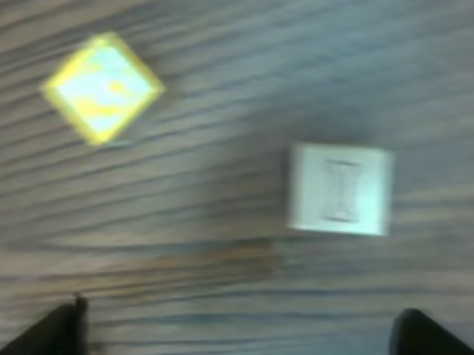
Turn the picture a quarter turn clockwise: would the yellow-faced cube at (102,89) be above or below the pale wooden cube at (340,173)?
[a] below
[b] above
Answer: [b] above
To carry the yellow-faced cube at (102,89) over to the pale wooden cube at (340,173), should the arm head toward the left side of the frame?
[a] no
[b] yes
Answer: [a] no
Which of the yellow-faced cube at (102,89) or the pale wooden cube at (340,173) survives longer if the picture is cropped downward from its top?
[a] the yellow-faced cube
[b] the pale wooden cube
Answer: [b] the pale wooden cube
